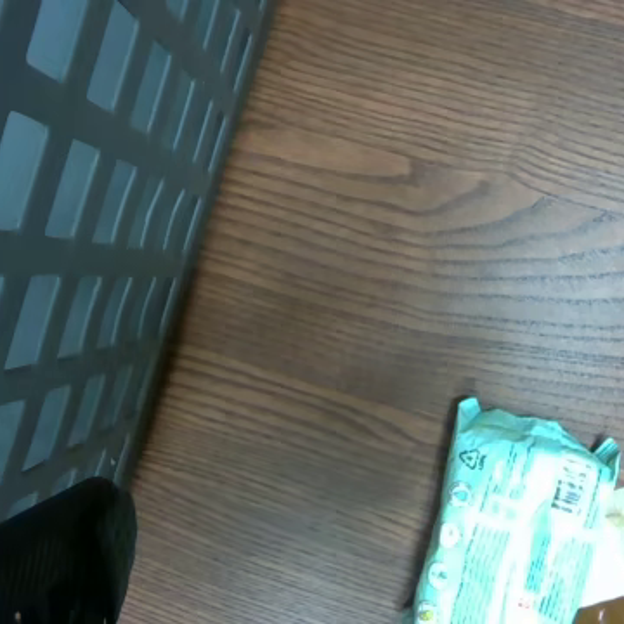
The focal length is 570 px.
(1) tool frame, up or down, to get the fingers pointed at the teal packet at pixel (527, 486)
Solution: You'd move down.
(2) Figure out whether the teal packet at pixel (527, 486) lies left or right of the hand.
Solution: right
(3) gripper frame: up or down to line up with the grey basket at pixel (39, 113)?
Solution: It's up in the gripper's frame.
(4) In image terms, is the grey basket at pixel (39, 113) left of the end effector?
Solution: Yes.
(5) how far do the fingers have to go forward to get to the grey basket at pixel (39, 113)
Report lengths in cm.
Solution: Something like 6.7 cm.
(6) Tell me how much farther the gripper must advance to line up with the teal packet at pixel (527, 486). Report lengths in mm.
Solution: Looks like 126 mm.
